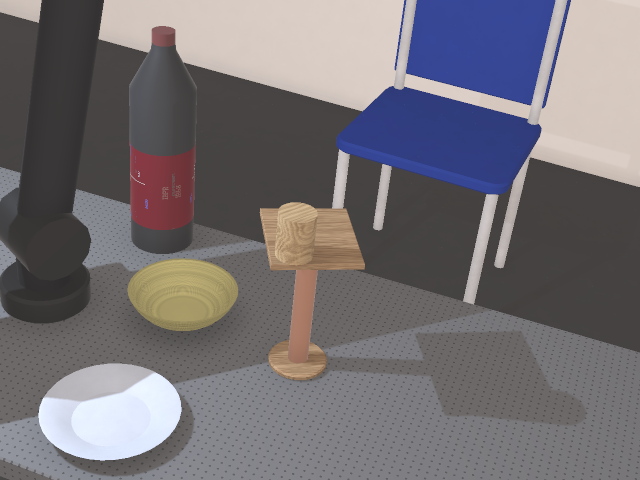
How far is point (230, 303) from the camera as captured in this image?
3.967 ft

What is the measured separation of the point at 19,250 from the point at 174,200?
0.239m

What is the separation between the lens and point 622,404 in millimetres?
1161

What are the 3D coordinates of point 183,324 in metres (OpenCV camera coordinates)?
(-0.165, 0.102, 1.154)

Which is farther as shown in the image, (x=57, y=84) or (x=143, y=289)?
(x=143, y=289)

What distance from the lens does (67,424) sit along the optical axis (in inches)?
40.83

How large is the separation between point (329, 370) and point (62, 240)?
1.170 feet

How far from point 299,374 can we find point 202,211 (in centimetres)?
178.5

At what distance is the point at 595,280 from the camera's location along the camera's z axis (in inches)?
108.75

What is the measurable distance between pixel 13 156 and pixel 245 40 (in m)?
1.041

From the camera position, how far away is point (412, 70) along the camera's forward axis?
2.604 metres

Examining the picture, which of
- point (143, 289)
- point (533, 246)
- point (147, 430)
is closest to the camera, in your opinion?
point (147, 430)

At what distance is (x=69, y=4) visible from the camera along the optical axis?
1024mm

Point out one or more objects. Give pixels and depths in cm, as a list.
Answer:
- cylinder [296,233]: 99.6 cm
- bottle [162,148]: 124.9 cm

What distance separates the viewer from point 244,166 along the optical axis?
3.138 meters

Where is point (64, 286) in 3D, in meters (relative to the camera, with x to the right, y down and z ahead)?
(-0.320, 0.058, 1.197)

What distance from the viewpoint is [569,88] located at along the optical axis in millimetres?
3218

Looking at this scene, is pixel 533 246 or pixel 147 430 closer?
pixel 147 430
